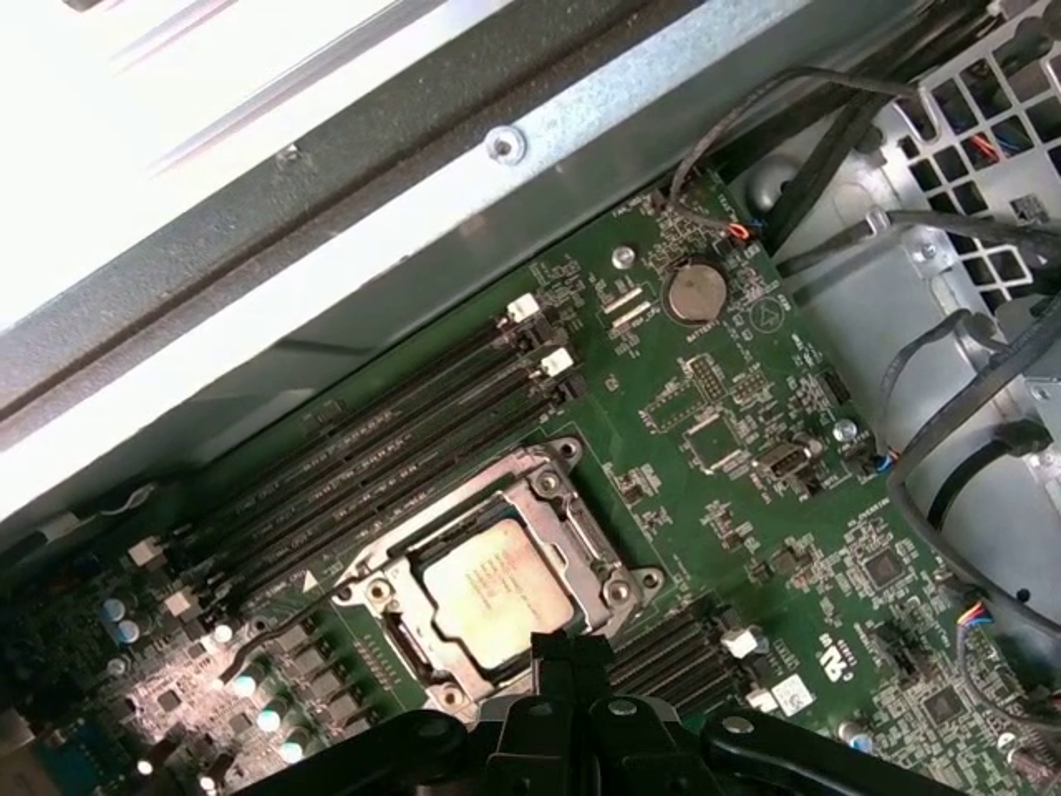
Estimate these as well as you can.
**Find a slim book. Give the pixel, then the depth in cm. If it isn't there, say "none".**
none

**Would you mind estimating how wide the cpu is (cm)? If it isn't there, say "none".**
Looks like 4.5 cm.

